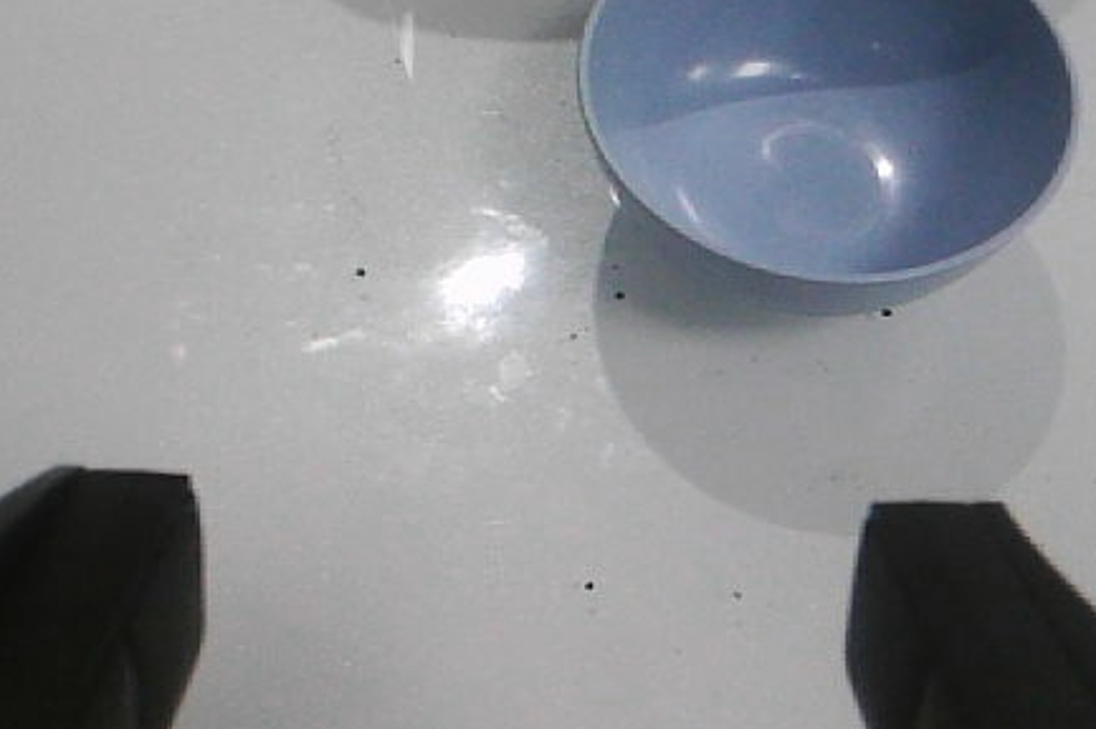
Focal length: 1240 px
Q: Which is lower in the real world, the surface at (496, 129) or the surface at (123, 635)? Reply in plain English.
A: The one that's lower is the surface at (496, 129).
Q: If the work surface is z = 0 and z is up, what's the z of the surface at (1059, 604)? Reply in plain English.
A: Relative to the work surface, the height of the surface at (1059, 604) is 9.0 inches.
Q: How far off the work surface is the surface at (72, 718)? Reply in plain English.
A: Relative to the work surface, the height of the surface at (72, 718) is 9.4 inches.
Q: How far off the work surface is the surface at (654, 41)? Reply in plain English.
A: The surface at (654, 41) is 1.2 inches above the work surface.
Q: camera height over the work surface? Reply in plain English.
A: The camera is 12.6 inches above the work surface.
